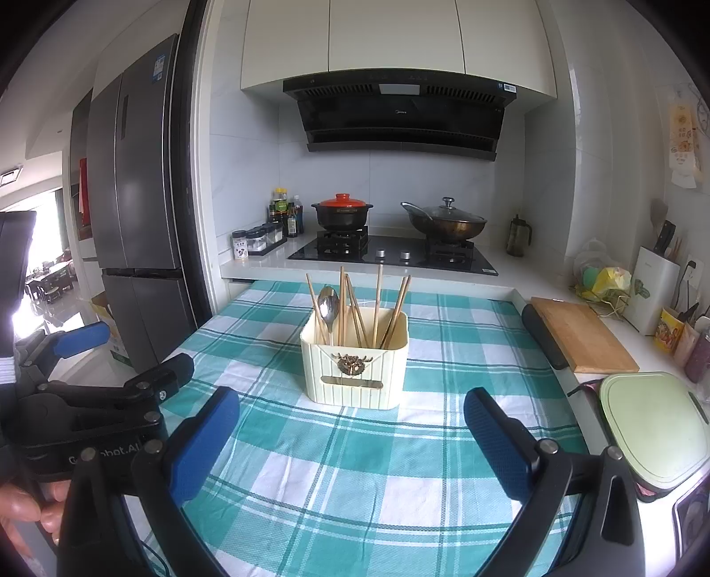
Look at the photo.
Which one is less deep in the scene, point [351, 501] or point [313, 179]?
point [351, 501]
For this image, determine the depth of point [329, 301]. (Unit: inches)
18.9
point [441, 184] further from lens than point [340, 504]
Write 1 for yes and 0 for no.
1
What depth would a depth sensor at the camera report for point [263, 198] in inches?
47.1
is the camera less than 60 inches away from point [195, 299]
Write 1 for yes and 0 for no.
1
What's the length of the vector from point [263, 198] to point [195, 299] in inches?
23.0
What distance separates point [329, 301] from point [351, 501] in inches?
12.8
